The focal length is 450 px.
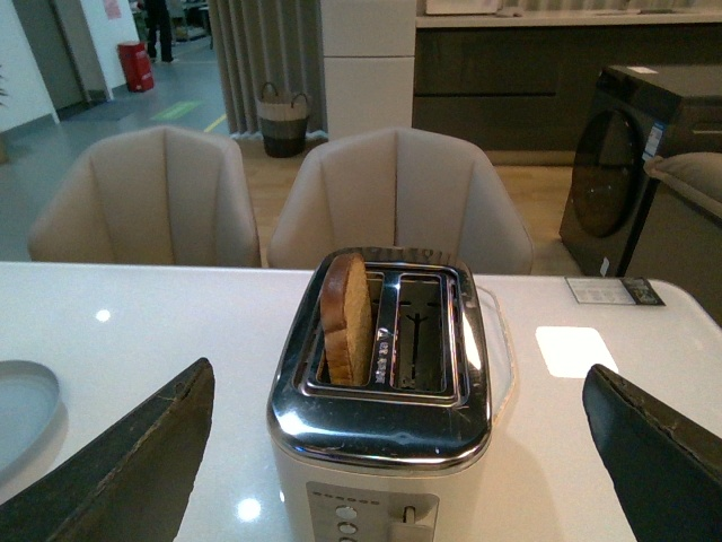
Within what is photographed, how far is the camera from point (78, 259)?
0.928 metres

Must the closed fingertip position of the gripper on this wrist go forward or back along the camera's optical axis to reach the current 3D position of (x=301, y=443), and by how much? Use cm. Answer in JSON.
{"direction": "forward", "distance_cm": 17.5}

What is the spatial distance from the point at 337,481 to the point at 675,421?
0.773 feet

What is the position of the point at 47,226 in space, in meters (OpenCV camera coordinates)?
(-0.629, -0.100, 0.893)

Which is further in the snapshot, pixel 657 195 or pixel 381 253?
pixel 657 195

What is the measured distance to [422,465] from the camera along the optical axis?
263 millimetres

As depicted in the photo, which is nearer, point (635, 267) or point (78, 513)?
point (78, 513)

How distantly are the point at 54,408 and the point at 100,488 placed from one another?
0.568 meters

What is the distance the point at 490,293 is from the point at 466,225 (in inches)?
8.89

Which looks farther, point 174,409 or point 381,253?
point 381,253

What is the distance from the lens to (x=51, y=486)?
2.51 inches

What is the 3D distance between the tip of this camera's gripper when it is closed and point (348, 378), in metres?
0.246

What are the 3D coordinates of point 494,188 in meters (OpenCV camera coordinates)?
(0.258, -0.171, 0.867)

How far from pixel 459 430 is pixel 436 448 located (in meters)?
0.020

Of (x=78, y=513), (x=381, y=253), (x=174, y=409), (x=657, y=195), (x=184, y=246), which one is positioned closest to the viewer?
(x=78, y=513)

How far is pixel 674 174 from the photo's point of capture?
1456mm

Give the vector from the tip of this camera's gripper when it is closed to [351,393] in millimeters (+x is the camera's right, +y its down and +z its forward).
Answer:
(-14, 56, 200)

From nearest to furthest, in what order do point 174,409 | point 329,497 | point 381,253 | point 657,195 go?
point 174,409 < point 329,497 < point 381,253 < point 657,195

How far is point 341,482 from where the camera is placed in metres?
0.279

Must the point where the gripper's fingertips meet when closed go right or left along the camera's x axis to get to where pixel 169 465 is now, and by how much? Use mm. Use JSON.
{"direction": "left", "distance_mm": 42}

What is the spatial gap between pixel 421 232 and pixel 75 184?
726mm

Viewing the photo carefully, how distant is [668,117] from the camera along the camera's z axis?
1.527m

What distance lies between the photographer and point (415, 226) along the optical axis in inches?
36.58

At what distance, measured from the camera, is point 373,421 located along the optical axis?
11.05 inches

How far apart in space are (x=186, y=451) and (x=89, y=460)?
0.066ft

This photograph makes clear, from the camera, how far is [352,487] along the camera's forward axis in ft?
0.916

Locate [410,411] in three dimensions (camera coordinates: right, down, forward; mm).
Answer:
(31, 86, 287)
